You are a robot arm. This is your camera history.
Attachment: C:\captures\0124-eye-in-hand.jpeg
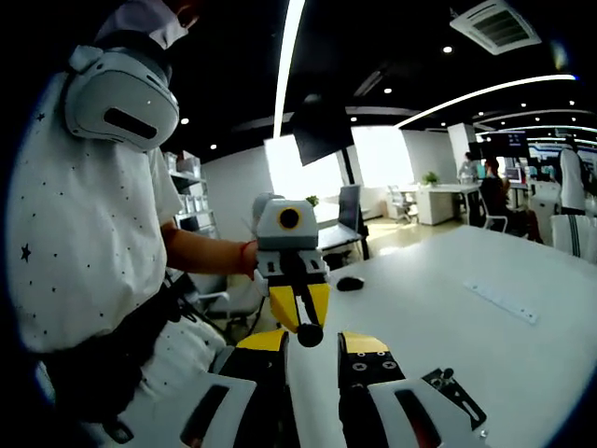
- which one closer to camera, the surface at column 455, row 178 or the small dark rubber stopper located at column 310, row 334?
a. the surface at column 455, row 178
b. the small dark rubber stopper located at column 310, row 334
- b
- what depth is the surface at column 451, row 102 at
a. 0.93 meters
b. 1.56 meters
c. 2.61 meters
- c
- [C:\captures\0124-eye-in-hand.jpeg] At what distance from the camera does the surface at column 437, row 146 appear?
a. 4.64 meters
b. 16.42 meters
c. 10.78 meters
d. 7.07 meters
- a
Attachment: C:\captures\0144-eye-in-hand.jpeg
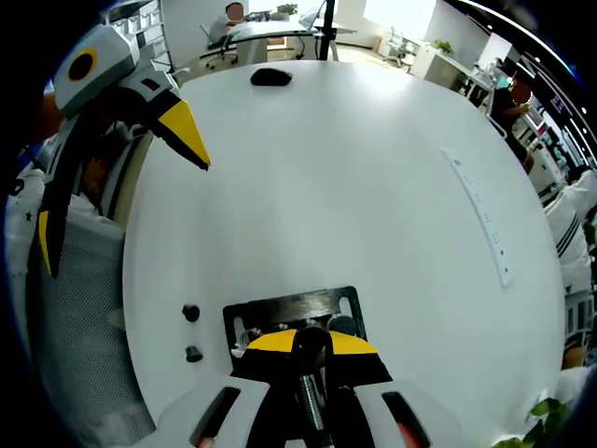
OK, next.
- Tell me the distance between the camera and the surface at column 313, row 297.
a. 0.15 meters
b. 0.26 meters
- a
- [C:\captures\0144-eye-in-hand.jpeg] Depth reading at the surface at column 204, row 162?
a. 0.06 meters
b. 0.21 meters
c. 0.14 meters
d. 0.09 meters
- d
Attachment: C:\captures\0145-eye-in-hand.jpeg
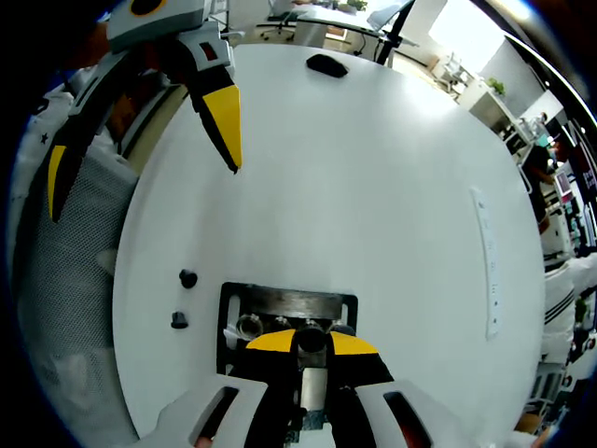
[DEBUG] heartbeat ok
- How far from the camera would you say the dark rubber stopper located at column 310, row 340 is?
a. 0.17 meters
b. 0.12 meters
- b
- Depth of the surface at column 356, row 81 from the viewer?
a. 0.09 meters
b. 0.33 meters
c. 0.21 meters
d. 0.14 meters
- b
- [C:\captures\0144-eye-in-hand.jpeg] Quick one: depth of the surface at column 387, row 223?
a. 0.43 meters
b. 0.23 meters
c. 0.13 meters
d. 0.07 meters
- b
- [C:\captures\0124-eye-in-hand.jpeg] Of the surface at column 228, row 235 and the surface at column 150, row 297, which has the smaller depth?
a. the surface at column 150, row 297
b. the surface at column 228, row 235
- a
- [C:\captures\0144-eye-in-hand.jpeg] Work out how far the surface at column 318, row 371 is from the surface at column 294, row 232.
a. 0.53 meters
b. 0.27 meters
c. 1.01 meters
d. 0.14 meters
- d
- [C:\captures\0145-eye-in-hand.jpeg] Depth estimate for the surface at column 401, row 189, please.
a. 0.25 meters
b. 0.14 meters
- a
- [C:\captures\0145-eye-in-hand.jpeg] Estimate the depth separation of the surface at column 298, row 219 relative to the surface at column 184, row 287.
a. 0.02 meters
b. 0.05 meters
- b
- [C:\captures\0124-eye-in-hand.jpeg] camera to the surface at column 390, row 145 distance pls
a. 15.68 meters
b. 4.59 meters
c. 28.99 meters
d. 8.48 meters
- b
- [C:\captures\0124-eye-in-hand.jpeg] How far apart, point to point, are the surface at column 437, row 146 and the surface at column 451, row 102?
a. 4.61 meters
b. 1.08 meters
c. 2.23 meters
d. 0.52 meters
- c
